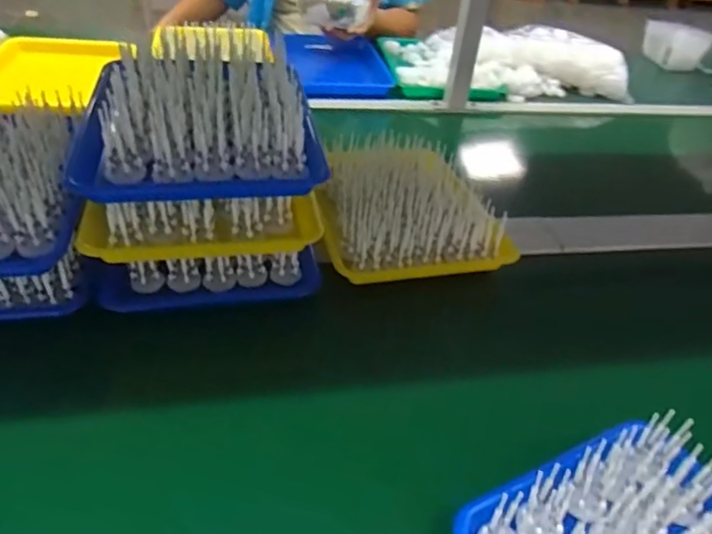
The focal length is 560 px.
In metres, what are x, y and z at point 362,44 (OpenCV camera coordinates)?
(0.017, -0.540, 1.371)

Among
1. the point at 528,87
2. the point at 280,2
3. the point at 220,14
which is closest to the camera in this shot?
the point at 528,87

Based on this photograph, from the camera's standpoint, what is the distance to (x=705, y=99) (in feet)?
4.705

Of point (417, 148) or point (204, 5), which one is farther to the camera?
point (204, 5)

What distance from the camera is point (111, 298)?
0.608m

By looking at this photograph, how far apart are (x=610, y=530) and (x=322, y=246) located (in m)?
0.441

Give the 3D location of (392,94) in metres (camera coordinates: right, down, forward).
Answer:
(0.077, -0.366, 1.193)

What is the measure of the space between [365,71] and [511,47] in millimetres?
341

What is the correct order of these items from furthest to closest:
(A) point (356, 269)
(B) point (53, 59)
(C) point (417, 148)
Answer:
(B) point (53, 59), (C) point (417, 148), (A) point (356, 269)

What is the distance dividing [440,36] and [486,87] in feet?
0.821

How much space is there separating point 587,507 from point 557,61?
1064 millimetres

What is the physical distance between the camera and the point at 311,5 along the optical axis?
1.240 meters

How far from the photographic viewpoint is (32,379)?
26.42 inches

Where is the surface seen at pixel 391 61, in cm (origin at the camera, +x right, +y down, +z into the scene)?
(8.7, -49.9, 136.6)

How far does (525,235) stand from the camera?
0.905m

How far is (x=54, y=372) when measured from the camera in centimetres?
68.1

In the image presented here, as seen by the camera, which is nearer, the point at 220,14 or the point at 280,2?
the point at 280,2

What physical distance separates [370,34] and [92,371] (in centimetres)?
102.9

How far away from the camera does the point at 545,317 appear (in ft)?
4.187

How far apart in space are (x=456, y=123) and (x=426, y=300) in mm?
552

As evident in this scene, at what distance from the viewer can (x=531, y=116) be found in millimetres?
1263

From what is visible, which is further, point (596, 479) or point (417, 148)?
point (417, 148)

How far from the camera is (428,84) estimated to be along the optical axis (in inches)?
47.00
